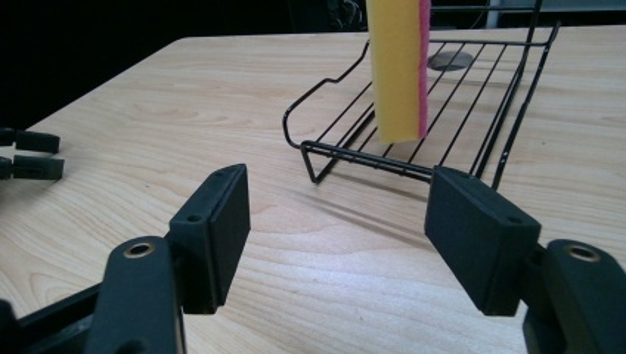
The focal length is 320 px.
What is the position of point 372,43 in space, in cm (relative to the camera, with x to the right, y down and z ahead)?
(3.3, -7.3, 17.4)

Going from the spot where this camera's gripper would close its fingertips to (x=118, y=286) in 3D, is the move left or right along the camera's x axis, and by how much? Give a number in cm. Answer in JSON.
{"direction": "left", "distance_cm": 4.2}

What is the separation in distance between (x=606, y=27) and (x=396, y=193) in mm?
314

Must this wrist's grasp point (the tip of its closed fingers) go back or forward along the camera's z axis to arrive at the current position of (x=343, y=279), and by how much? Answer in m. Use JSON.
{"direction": "forward", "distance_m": 0.078}

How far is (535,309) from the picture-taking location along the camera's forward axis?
0.066m

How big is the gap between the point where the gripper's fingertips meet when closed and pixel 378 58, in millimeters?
101

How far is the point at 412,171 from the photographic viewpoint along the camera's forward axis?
188 mm

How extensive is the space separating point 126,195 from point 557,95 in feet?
1.293

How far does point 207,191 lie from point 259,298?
0.132 meters

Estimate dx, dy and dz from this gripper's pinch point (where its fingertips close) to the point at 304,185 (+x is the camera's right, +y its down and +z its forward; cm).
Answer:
(-1.5, 0.0, 14.4)

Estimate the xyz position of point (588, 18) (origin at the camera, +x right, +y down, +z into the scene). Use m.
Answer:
(1.159, -0.666, 1.342)

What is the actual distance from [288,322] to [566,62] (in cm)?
33.9

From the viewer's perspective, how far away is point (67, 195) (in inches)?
12.80

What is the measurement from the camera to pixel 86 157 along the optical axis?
37.6 cm

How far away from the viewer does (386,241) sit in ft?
0.664

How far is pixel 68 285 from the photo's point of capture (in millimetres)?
235

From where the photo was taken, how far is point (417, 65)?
17.6 centimetres

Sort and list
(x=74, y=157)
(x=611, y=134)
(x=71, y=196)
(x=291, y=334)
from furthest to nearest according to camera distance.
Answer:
1. (x=74, y=157)
2. (x=71, y=196)
3. (x=611, y=134)
4. (x=291, y=334)

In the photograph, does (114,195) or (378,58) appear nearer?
(378,58)

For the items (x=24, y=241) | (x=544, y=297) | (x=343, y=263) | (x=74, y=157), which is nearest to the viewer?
(x=544, y=297)

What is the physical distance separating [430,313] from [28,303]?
275 mm

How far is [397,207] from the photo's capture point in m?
0.219

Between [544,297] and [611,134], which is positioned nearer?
[544,297]

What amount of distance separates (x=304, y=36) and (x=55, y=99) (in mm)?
684

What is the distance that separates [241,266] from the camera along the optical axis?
21.4 cm

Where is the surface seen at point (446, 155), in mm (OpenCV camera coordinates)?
(103, -16, 245)

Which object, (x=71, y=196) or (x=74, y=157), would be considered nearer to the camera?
(x=71, y=196)
